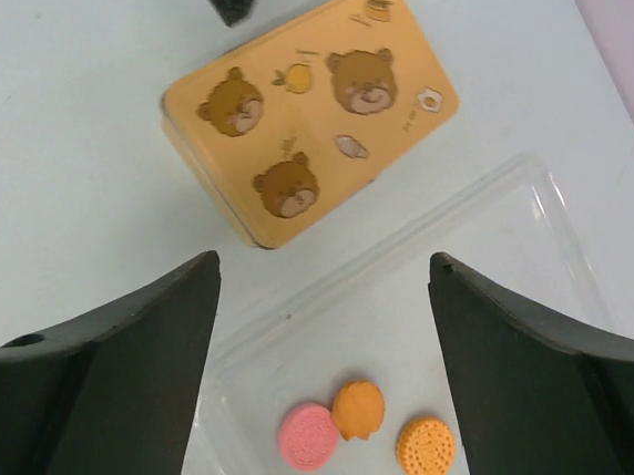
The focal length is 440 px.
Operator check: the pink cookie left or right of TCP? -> left
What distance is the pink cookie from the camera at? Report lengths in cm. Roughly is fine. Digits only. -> 31
